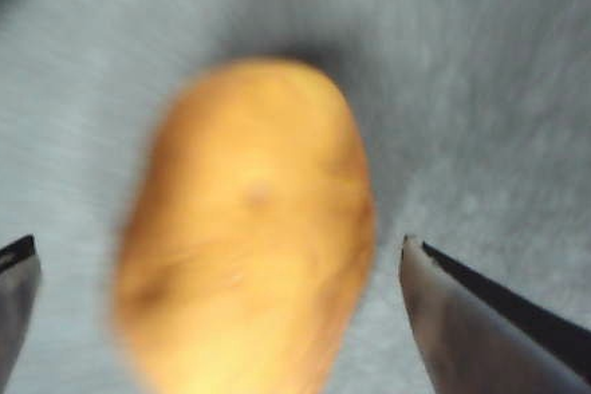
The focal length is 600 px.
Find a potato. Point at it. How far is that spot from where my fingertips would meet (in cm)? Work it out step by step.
Where the fingertips would meet: pixel (220, 251), depth: about 13.4 cm
Potato: pixel (244, 256), depth: about 13.8 cm
Forward = object depth - fingertip depth = 13.8 - 13.4 = 0.4 cm
Right of the fingertips: about 0.5 cm
Down from the fingertips: about 0.2 cm
Straight-line distance = sqrt(forward^2 + right^2 + down^2) = sqrt(0.4^2 + 0.5^2 + 0.2^2) = 0.7 cm
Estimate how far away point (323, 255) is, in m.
0.140
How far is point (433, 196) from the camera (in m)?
0.182
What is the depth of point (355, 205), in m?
0.146
